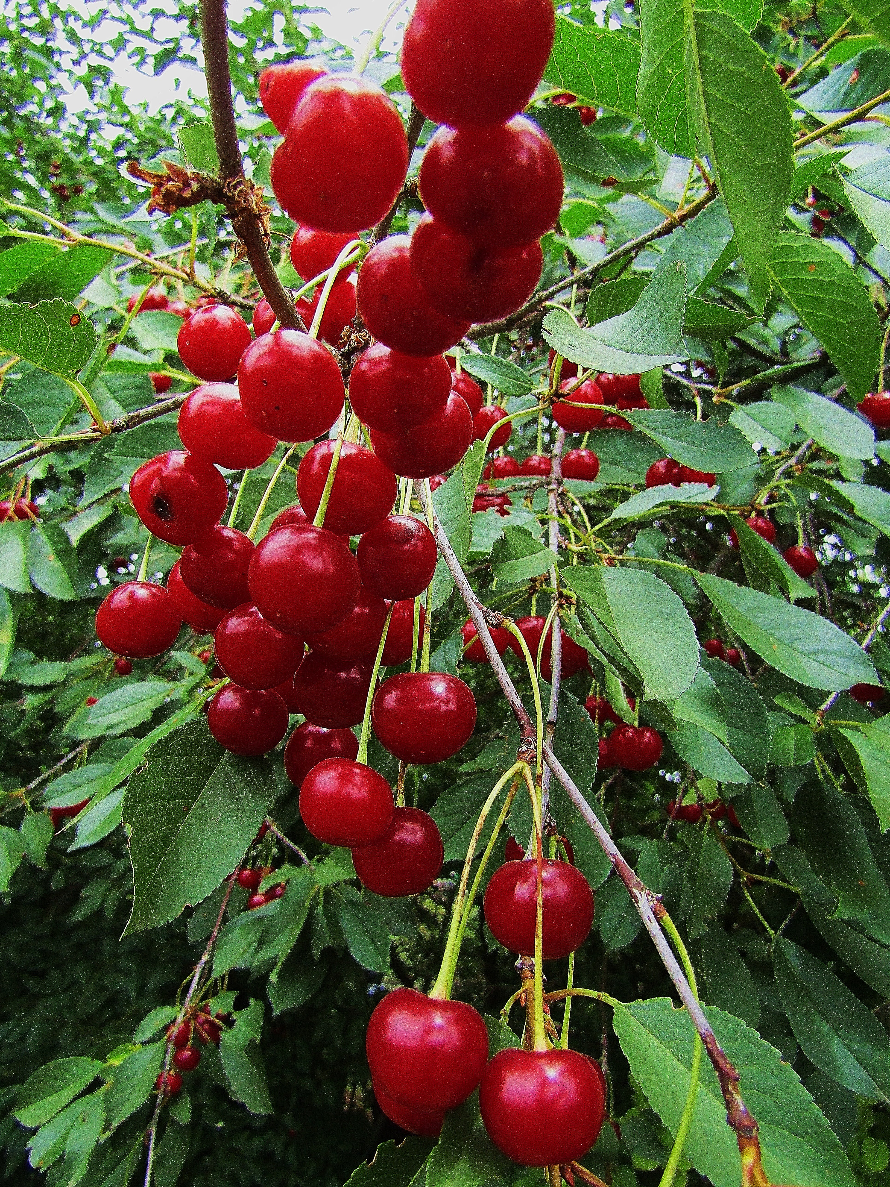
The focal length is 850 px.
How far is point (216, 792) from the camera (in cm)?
20.0
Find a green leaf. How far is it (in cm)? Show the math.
Pixel: (190, 820)
Opposite edges: (140, 929), (221, 747)
Apparent size = √((221 - 140)² + (929 - 747)²) = 199 px
Real size ≈ 4.5 cm
Depth = focal length · real size / apparent size = 850 · 4.5 / 199 = 19.2 cm
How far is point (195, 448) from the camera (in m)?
0.18
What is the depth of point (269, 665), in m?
0.18
